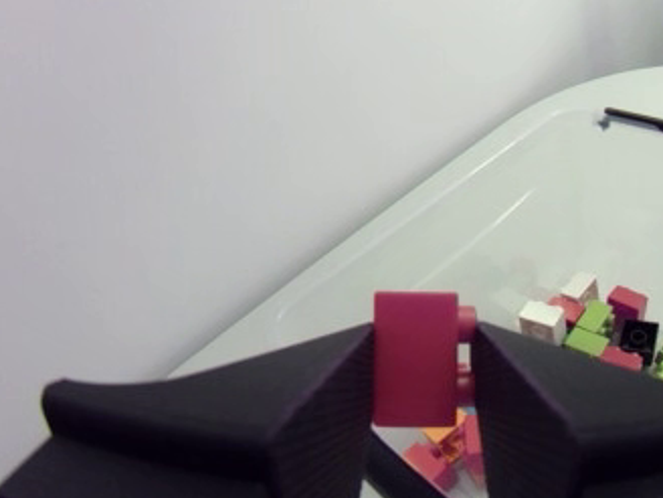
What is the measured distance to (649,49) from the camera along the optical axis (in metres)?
0.98

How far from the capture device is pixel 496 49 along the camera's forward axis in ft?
2.17

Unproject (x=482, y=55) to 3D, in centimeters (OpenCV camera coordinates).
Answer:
(22.9, -30.4, 64.6)

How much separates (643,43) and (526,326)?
1118 millimetres

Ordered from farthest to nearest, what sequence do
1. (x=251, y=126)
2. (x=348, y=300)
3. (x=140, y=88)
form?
(x=251, y=126) > (x=140, y=88) > (x=348, y=300)

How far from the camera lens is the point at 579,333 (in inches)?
12.37

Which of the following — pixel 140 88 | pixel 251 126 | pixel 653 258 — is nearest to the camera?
pixel 653 258

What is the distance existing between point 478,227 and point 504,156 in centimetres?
5.1

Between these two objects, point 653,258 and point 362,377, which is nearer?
point 362,377

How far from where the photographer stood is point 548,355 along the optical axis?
0.07m

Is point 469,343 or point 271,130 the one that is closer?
point 469,343

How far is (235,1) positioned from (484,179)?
1.076ft

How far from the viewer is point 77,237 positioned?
1.370ft

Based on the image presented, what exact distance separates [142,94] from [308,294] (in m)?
0.30

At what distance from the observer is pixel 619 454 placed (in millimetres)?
33

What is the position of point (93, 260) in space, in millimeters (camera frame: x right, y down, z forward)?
(-250, 16, 434)

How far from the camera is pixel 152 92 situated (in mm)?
415

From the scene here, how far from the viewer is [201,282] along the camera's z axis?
0.51 meters

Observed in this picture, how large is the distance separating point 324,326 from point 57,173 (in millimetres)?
320

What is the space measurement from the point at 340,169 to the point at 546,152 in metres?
0.31

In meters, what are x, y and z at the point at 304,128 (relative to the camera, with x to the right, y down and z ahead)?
(-0.035, -0.140, 0.526)

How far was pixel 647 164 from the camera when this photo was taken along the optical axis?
267 mm

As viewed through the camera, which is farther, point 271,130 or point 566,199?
point 271,130
